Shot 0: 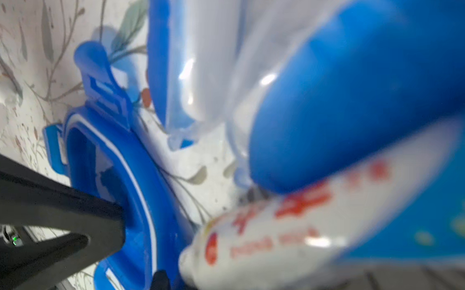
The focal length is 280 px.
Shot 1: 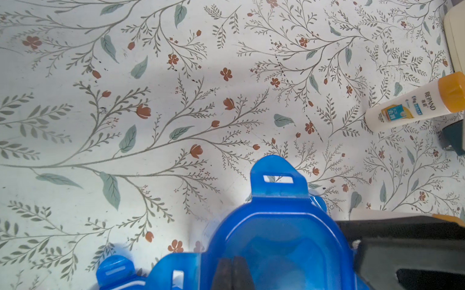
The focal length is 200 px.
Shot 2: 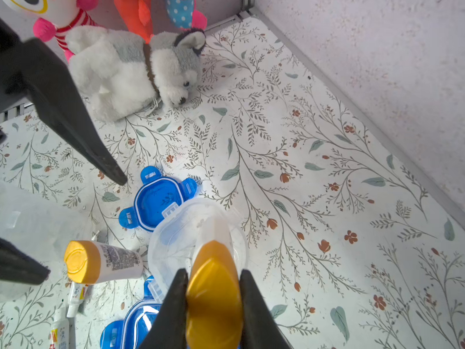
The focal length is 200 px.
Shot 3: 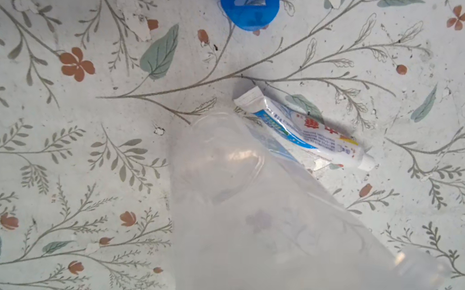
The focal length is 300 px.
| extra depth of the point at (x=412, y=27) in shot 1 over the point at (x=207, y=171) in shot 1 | 17.8 cm. |
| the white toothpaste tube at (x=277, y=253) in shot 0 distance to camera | 4.4 cm. |
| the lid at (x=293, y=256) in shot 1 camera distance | 10.0 cm. |
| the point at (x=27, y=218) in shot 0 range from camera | 8.8 cm. |
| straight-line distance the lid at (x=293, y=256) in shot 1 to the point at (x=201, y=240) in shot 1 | 15.0 cm. |
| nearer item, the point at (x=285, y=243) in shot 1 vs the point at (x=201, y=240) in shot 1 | The point at (x=285, y=243) in shot 1. |
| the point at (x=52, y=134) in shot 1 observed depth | 20.9 cm. |
